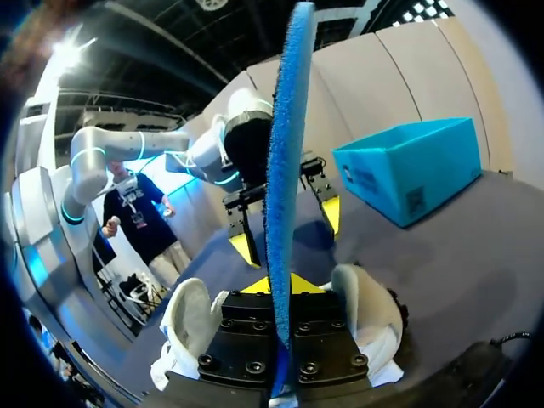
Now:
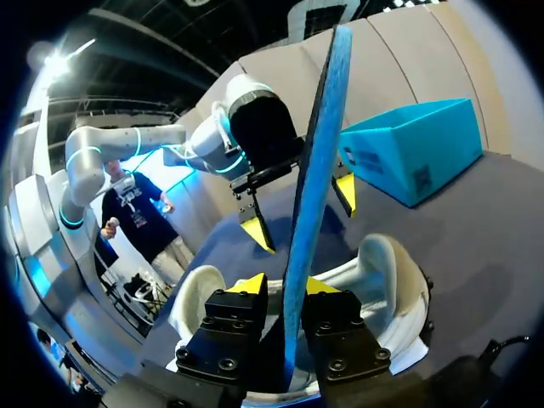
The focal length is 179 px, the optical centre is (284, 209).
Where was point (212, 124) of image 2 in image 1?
[211, 137]
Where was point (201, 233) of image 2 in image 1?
[199, 239]
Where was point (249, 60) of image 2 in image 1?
[257, 70]
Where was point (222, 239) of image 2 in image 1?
[217, 248]
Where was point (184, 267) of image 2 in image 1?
[180, 272]
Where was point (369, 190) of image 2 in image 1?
[364, 209]
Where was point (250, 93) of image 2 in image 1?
[245, 113]
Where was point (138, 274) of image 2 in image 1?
[134, 275]
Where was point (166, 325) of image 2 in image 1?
[155, 328]
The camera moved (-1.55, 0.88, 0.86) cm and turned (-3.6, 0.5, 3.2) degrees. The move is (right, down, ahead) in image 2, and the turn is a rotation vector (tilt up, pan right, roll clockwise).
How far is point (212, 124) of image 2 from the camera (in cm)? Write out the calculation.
Same point in image 1: (211, 137)
Lens distortion: too large to triangulate
Estimated depth ~ 31.3 cm
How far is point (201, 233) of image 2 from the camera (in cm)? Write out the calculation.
Same point in image 1: (199, 239)
Lens distortion: too large to triangulate
Estimated depth ~ 212.2 cm
